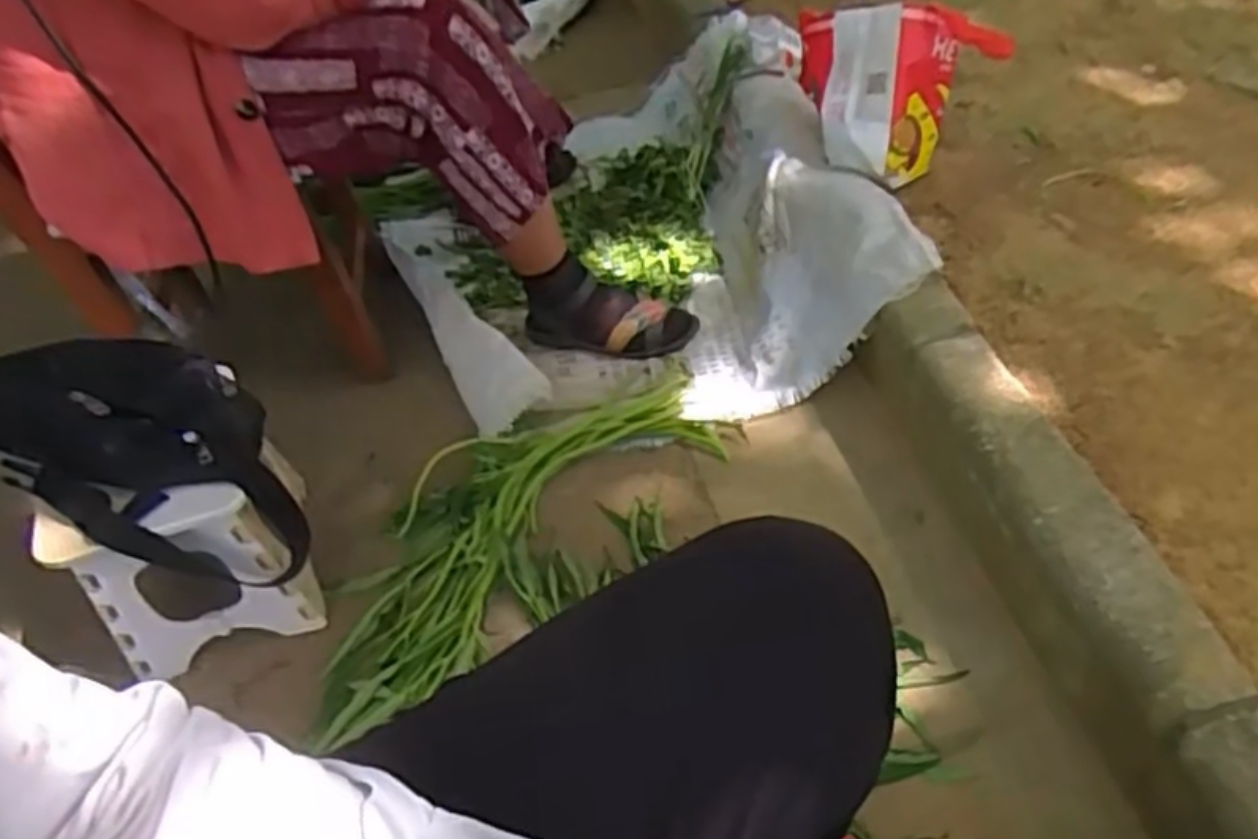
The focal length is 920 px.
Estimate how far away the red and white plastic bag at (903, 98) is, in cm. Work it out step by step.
Opposite edges: (802, 51), (1013, 51)
Actual span: about 29.1 cm
Apparent span = 1013 - 802 = 211 px
Distance = focal length * actual span / apparent span = 920 * 29.1 / 211 = 126.9 cm
